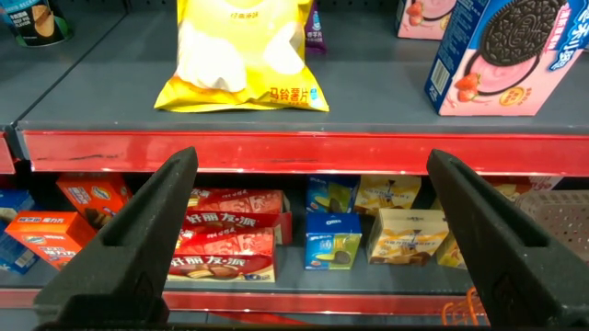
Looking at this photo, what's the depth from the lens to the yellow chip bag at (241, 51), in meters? Its depth is about 0.261 m.
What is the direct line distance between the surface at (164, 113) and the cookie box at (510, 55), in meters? I get 0.314 m.
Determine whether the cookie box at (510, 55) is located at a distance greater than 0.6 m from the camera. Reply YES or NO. NO
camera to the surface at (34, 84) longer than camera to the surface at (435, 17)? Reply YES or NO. NO
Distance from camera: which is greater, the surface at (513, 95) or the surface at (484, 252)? The surface at (513, 95) is further away.
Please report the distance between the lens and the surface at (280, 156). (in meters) It's about 0.290 m away.
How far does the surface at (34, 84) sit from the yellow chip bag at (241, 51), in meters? Looks like 0.262 m.
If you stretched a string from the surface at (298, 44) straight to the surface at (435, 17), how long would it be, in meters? Best guess: 0.237 m.
